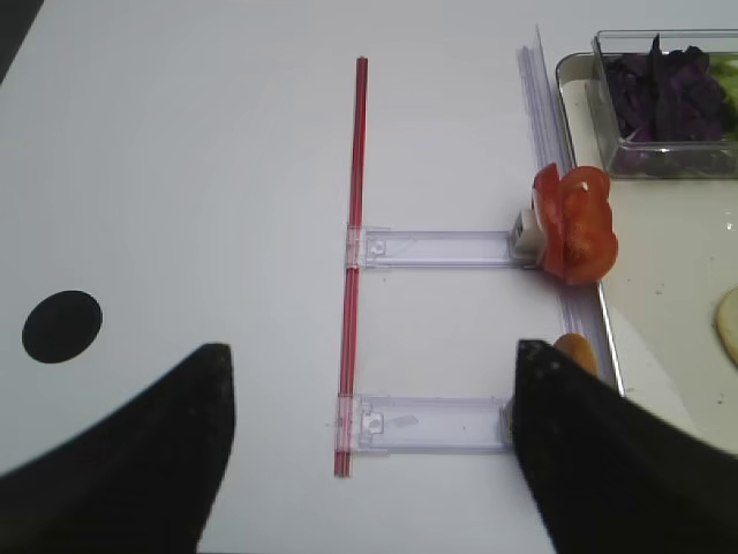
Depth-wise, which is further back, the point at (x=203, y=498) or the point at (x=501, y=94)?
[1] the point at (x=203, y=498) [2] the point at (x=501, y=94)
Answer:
[2]
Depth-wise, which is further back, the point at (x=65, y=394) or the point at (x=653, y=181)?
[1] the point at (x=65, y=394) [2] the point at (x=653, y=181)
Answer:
[2]
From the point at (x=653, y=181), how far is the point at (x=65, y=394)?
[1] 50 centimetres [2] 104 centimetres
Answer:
[1]
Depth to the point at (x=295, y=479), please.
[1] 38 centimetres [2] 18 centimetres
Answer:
[1]
